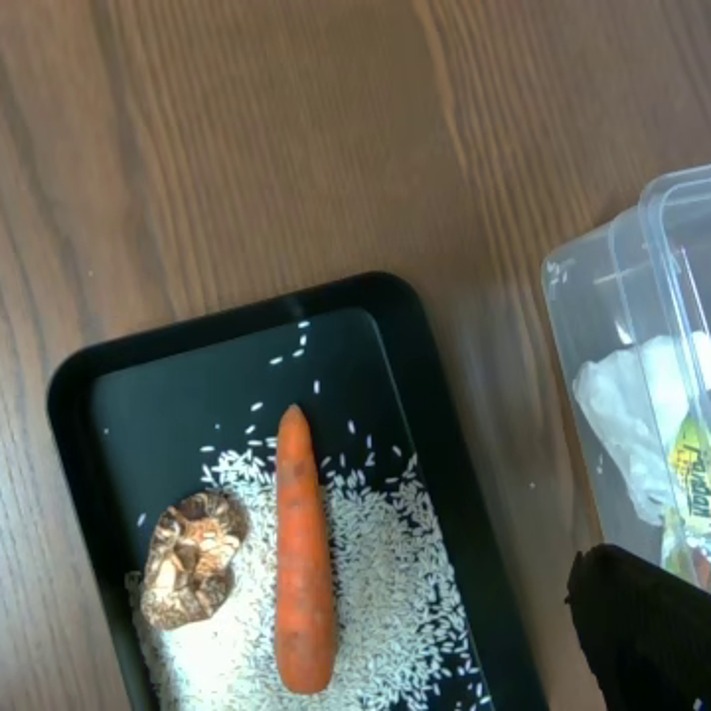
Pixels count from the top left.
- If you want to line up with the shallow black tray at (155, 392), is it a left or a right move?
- Left
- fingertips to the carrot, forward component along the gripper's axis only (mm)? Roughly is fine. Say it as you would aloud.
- One hundred sixty-four millimetres
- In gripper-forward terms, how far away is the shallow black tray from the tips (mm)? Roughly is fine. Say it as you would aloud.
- Two hundred twelve millimetres
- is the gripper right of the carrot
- No
